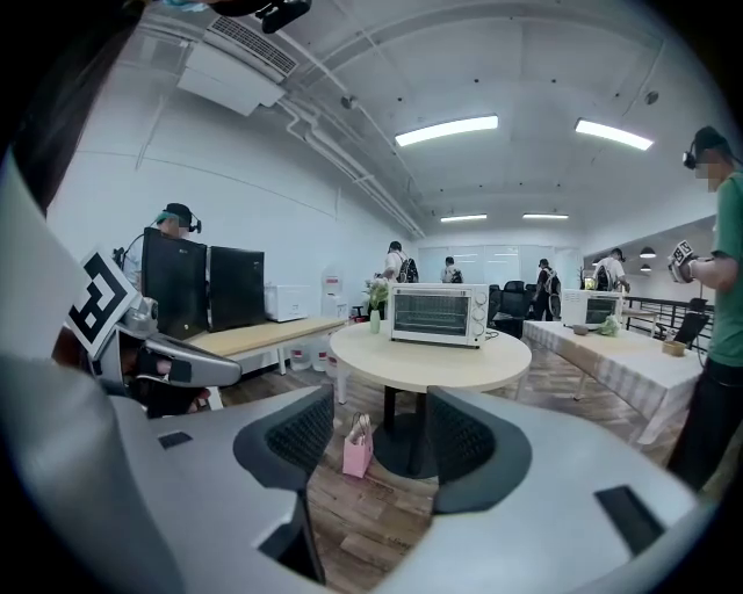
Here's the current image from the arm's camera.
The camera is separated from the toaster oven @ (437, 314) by 783mm.
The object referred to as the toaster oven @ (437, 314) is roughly 442mm long.
